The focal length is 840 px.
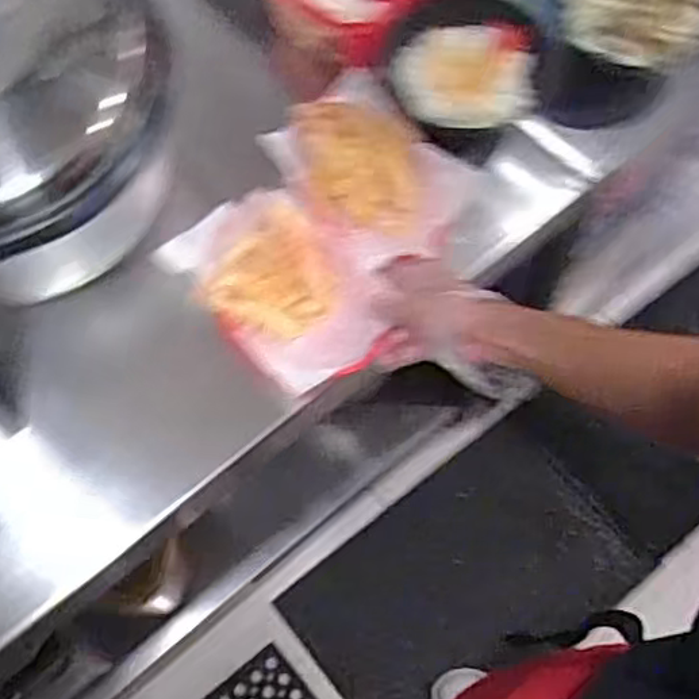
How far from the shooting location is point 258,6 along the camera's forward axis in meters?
1.040

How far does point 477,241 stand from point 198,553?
0.741 meters

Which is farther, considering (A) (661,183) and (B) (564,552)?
(B) (564,552)

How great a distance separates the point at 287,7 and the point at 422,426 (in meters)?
0.815

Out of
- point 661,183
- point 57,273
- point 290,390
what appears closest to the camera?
point 290,390

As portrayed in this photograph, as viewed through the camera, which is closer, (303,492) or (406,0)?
(406,0)

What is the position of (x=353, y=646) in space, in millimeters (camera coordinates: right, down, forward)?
(7, 543, 1504)

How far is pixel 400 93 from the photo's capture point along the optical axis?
91.8cm

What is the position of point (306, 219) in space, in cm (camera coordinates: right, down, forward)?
(-4.4, -13.2, 86.4)

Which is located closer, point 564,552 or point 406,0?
point 406,0

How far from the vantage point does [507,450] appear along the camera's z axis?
159.5 centimetres

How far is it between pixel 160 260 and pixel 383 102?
295 mm

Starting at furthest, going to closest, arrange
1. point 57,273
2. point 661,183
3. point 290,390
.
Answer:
1. point 661,183
2. point 57,273
3. point 290,390

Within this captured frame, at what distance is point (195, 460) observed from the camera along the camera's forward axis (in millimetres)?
845

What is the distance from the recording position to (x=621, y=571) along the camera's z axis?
152.4cm

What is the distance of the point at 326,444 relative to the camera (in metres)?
1.456

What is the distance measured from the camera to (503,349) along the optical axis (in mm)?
707

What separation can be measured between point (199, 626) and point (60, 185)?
92.7cm

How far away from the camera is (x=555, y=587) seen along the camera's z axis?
5.032 feet

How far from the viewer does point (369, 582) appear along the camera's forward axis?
1558 mm

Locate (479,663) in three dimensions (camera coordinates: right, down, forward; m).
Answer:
(0.235, 0.567, 1.492)

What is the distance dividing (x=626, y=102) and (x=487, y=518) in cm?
87.8

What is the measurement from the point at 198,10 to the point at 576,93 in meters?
0.460
